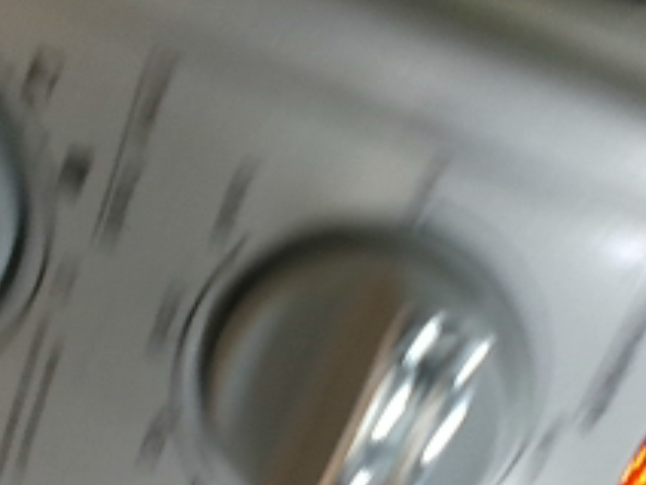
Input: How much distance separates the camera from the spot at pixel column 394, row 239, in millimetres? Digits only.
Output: 105
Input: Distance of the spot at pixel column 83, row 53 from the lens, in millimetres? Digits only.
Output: 102
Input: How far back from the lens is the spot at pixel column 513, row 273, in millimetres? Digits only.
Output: 107
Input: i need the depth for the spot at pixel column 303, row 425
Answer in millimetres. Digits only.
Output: 102
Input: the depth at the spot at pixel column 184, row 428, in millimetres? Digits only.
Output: 112
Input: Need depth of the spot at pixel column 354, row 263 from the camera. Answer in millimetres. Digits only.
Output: 103
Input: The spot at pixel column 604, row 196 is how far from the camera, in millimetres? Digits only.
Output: 105
